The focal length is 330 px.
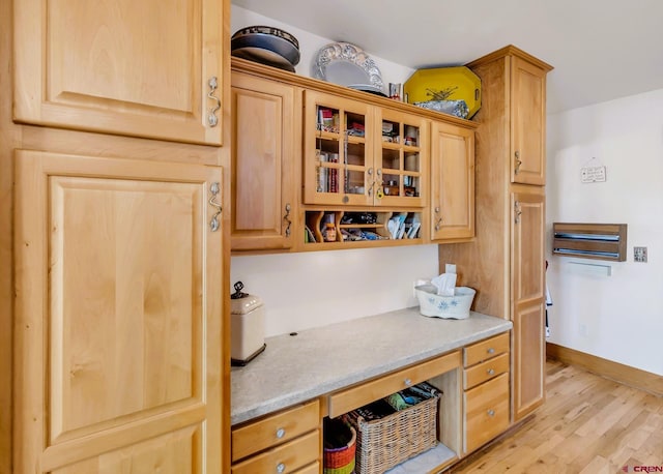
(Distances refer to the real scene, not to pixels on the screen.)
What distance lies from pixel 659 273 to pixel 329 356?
2821 millimetres

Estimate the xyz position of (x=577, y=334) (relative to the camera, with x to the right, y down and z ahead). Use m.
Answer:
(2.31, 0.92, 3.15)

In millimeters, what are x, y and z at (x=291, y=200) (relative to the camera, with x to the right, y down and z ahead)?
(-175, -162, 1472)

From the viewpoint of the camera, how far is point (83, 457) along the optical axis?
2.70 feet

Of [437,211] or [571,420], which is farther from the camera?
[571,420]

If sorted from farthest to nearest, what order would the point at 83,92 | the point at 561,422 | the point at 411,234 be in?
the point at 561,422 > the point at 411,234 > the point at 83,92

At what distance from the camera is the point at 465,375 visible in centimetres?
182

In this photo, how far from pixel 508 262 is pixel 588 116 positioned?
1985 millimetres

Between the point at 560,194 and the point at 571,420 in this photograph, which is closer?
the point at 571,420

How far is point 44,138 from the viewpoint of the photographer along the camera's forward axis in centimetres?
78

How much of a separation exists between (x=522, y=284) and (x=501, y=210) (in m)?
0.50

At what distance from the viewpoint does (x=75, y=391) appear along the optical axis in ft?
2.67

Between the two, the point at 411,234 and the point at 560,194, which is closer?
the point at 411,234

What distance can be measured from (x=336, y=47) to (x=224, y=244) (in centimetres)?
140

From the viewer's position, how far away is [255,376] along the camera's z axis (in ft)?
4.43

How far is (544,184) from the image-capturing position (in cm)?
229

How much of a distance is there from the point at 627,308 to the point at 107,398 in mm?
3644

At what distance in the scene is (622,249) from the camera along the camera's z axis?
9.05ft

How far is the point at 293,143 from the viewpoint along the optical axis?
1472mm

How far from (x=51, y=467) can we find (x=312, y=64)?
189cm

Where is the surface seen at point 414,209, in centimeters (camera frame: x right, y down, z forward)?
(48, -16, 191)

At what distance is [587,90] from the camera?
2.67 meters

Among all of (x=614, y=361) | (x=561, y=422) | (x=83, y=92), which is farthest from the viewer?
(x=614, y=361)
